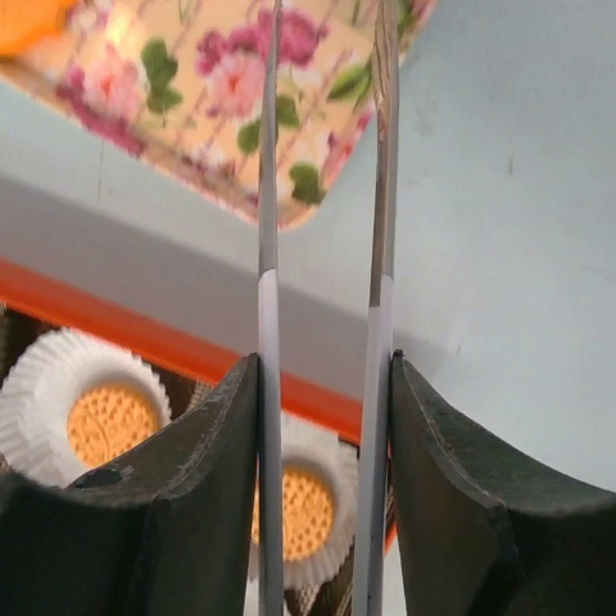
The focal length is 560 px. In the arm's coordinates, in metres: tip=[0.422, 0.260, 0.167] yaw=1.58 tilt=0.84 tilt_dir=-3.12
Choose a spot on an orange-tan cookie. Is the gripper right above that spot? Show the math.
Orange-tan cookie: pixel (306, 490)
Spot straight below the gripper: (332, 325)
Error right in the picture ≈ -0.014 m
Error up in the picture ≈ -0.086 m
Picture right, in the arm's axes = (cos(yaw), sin(yaw)) = (cos(1.58), sin(1.58)) = (-0.009, 1.000)
Picture up, in the arm's axes = (-sin(yaw), cos(yaw)) = (-1.000, -0.009)
Move = error right × picture right + error up × picture up = -0.014 × (-0.009, 1.000) + (-0.086) × (-1.000, -0.009) = (0.086, -0.013) m
Goal = tip + move = (0.422, 0.260) + (0.086, -0.013) = (0.508, 0.247) m
Distance to move = √(0.086² + (-0.013)²) = 0.087 m
Lined up (within 0.02 m)? 0.087 ≥ 0.02, so no
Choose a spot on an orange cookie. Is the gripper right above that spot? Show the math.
Orange cookie: pixel (113, 413)
Spot straight below the gripper: (332, 325)
Error right in the picture ≈ -0.113 m
Error up in the picture ≈ -0.045 m
Picture right, in the arm's axes = (cos(yaw), sin(yaw)) = (cos(1.58), sin(1.58)) = (-0.009, 1.000)
Picture up, in the arm's axes = (-sin(yaw), cos(yaw)) = (-1.000, -0.009)
Move = error right × picture right + error up × picture up = -0.113 × (-0.009, 1.000) + (-0.045) × (-1.000, -0.009) = (0.046, -0.113) m
Goal = tip + move = (0.422, 0.260) + (0.046, -0.113) = (0.468, 0.147) m
Distance to move = √(0.046² + (-0.113)²) = 0.122 m
Lined up (within 0.02 m)? 0.122 ≥ 0.02, so no
